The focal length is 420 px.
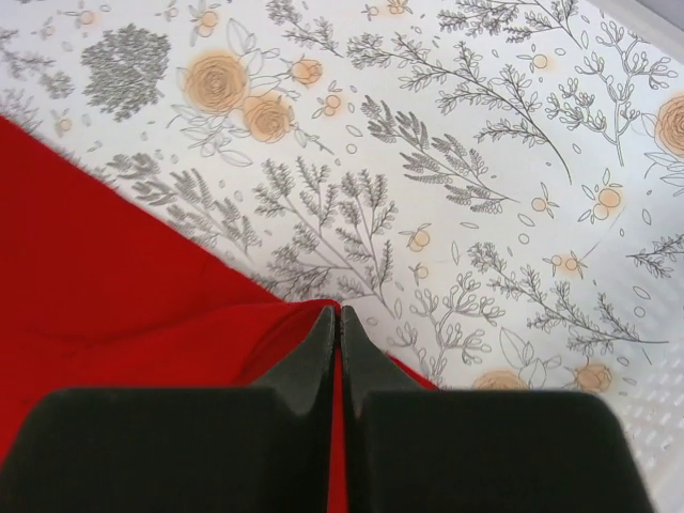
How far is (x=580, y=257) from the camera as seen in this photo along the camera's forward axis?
0.25m

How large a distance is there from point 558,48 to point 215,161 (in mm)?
223

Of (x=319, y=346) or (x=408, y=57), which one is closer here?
(x=319, y=346)

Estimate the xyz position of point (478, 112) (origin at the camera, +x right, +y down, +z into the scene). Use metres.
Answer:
(0.083, -0.091, 0.255)

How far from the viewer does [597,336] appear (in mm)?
243

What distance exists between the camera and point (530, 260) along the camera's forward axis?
248 mm

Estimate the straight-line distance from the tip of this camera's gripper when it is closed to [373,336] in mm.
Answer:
104

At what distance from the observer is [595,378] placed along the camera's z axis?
241 millimetres

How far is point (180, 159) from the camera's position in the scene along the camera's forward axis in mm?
260

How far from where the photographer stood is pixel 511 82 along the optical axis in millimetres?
256

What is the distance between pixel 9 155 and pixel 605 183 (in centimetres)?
36.5

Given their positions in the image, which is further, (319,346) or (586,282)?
(586,282)

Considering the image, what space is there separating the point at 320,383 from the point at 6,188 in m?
0.28

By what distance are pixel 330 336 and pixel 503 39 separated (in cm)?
23.8

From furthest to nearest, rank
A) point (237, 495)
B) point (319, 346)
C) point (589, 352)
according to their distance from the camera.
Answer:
1. point (589, 352)
2. point (319, 346)
3. point (237, 495)

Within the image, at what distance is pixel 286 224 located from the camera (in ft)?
0.83

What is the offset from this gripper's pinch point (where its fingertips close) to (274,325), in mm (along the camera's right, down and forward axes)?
(-37, 17, 88)

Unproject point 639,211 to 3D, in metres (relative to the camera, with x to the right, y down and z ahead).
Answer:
(0.177, -0.030, 0.247)

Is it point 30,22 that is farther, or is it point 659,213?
point 30,22

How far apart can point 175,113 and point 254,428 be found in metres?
0.27

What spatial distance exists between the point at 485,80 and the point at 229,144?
0.16 meters

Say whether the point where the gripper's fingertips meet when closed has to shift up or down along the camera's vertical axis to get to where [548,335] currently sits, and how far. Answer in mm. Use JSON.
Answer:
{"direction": "down", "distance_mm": 24}

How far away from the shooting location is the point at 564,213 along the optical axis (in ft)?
0.82

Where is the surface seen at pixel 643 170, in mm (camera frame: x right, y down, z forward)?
(181, -54, 249)

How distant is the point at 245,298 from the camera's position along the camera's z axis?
246 millimetres

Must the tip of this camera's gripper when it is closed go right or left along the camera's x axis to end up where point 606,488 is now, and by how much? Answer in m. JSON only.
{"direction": "right", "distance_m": 0.020}

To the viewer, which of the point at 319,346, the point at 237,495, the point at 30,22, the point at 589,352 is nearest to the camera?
the point at 237,495
